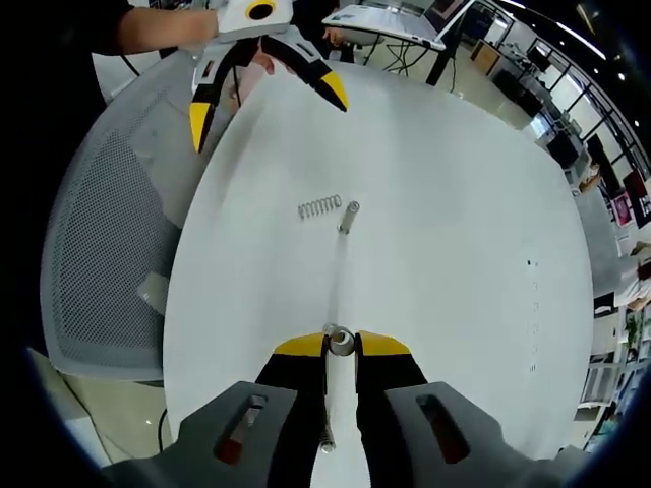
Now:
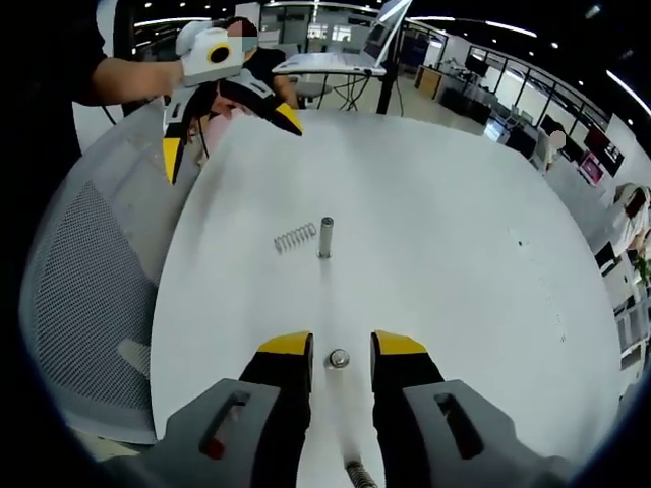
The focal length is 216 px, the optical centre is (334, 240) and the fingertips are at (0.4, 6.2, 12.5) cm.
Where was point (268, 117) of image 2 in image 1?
[312, 84]
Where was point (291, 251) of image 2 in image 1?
[313, 220]
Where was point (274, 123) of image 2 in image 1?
[317, 91]
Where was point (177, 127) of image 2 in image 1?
[207, 89]
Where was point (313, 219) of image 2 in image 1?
[340, 192]
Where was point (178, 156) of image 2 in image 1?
[207, 121]
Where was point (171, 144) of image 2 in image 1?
[199, 110]
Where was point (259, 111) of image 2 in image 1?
[303, 75]
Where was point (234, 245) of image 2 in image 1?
[258, 205]
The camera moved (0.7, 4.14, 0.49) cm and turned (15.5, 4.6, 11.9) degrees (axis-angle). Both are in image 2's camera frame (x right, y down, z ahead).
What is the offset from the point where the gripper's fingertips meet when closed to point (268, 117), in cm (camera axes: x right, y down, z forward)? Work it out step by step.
Match in image 1: (312, 84)
Lens distortion: too large to triangulate
Estimated depth ≈ 22.1 cm
Right of the camera ≈ -8.0 cm
Down from the camera ≈ -14.8 cm
Offset = (right, down, depth) − fingertips = (-8.0, -14.8, 22.1) − (0.4, 6.2, 12.5) = (-8.4, -21.0, 9.6) cm
If I closed now, would that point be between the fingertips? no
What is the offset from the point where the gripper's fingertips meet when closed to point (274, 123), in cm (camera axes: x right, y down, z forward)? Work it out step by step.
Match in image 1: (317, 91)
Lens distortion: too large to triangulate
Estimated depth ≈ 22.7 cm
Right of the camera ≈ -7.3 cm
Down from the camera ≈ -14.2 cm
Offset = (right, down, depth) − fingertips = (-7.3, -14.2, 22.7) − (0.4, 6.2, 12.5) = (-7.7, -20.4, 10.2) cm
If I closed now, would that point be between the fingertips? no
